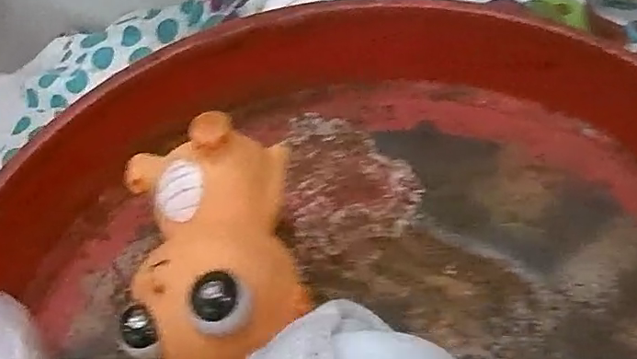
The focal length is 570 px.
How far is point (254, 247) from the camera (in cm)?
15.1
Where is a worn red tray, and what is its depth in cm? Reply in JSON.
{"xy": [335, 45], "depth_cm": 22.5}
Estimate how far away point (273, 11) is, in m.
0.215
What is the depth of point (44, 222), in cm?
19.2
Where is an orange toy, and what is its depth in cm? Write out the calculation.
Location: (217, 178)
Edge pixels: (203, 113), (208, 227)
Size in pixels = sqrt((208 - 203)**2 + (227 - 113)**2) = 114 px
Physical size ~ 3.3 cm
Distance from the camera = focal length * physical size / size in pixels = 570 * 3.3 / 114 = 16.5 cm
